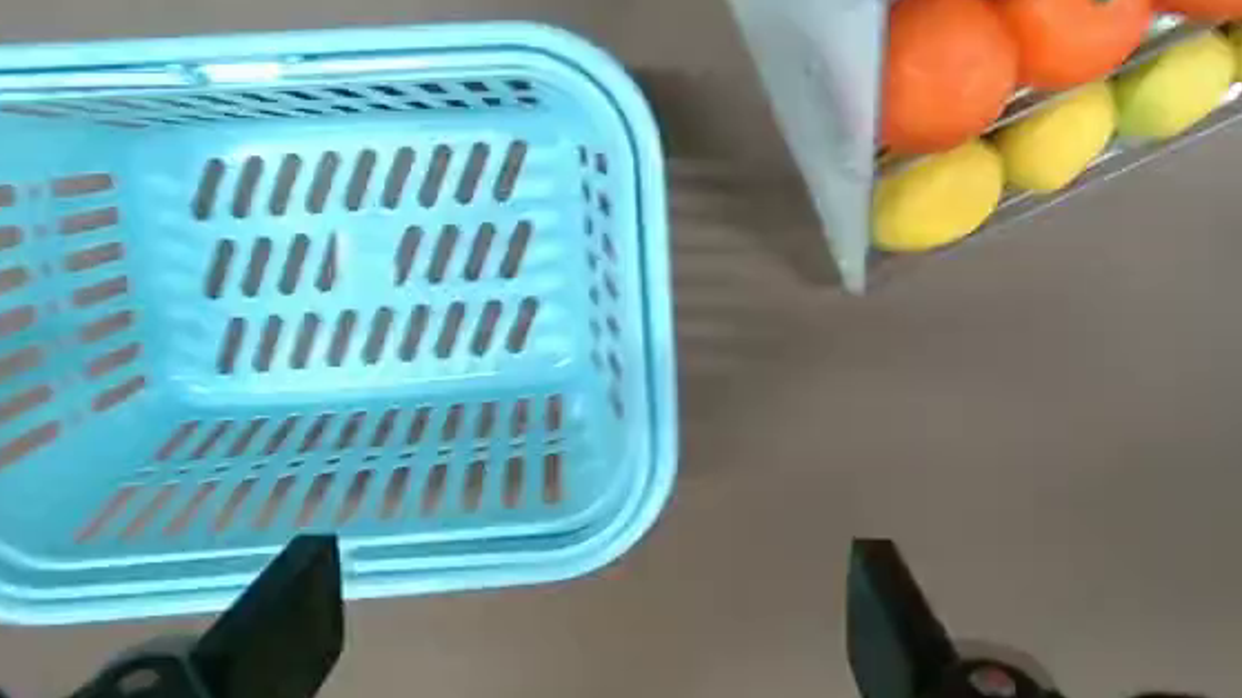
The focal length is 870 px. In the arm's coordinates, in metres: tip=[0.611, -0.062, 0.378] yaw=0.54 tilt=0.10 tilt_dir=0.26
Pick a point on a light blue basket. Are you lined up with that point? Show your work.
Light blue basket: at (274, 287)
Spot straight below the gripper: (581, 265)
Gap right in the image ~ -0.183 m
Gap up in the image ~ -0.014 m
Image right, in the arm's axes = (cos(yaw), sin(yaw)) = (cos(0.54), sin(0.54)) = (0.858, 0.514)
Image up, in the arm's axes = (-sin(yaw), cos(yaw)) = (-0.514, 0.858)
Move = gap right * image right + gap up * image up = -0.183 * (0.858, 0.514) + (-0.014) * (-0.514, 0.858) = (-0.150, -0.106) m
Target = tip + move = (0.611, -0.062) + (-0.150, -0.106) = (0.461, -0.168) m
Distance to move = sqrt((-0.150)**2 + (-0.106)**2) = 0.184 m
Lined up (within 0.02 m)? 0.184 >= 0.02, so no
